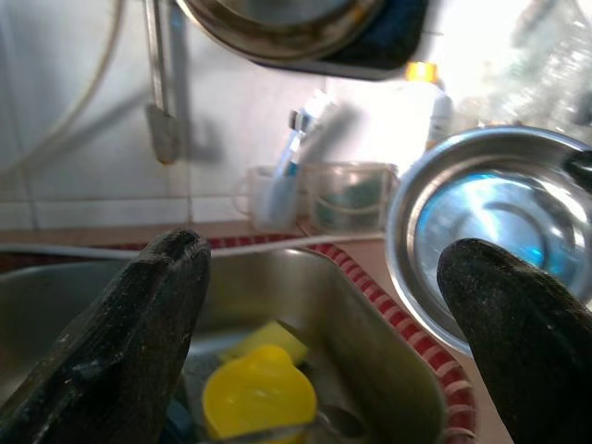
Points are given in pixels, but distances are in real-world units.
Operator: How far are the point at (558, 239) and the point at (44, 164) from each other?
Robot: 21in
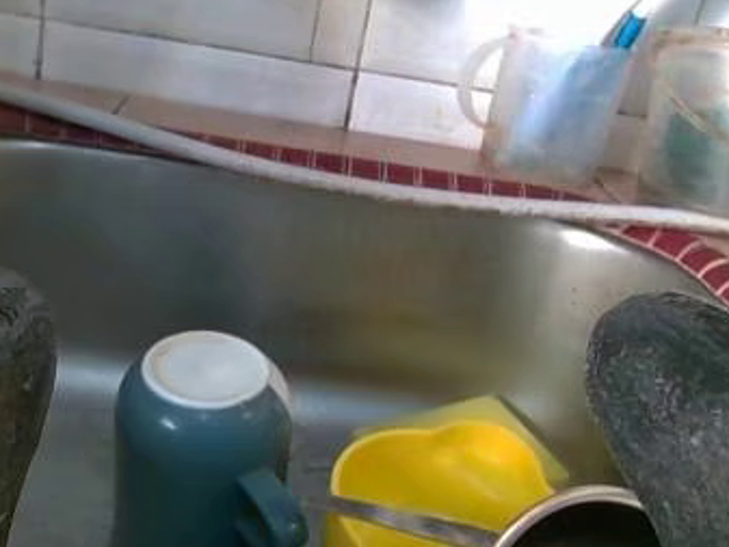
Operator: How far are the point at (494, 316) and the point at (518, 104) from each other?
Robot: 5in
